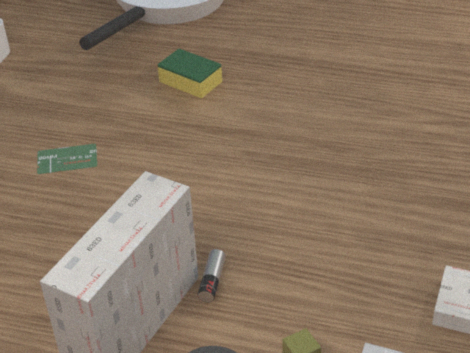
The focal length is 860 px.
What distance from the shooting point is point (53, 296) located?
872mm

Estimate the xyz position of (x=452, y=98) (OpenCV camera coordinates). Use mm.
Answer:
(337, -121, 1334)

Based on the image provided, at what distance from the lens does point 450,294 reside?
100.1 cm

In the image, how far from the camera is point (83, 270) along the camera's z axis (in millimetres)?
877

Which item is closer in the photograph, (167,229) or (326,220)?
(167,229)

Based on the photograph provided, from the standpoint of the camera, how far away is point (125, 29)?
152.6 cm

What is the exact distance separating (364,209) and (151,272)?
33.8cm

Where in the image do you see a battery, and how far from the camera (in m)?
(211, 276), 1.042 m

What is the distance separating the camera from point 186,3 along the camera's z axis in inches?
62.15

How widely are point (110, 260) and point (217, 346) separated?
0.142 meters

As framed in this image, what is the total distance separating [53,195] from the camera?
3.924 feet

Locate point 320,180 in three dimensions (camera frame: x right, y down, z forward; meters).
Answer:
(0.119, 0.006, 1.199)

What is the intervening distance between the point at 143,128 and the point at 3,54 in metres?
0.327

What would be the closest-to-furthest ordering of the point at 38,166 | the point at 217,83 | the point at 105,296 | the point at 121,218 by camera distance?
the point at 105,296
the point at 121,218
the point at 38,166
the point at 217,83

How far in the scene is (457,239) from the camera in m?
1.103

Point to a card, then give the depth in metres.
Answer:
(67,159), 1.254 metres

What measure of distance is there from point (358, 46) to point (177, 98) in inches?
12.92

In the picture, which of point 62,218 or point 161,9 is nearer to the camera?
point 62,218

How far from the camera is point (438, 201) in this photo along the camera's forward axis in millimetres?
1157
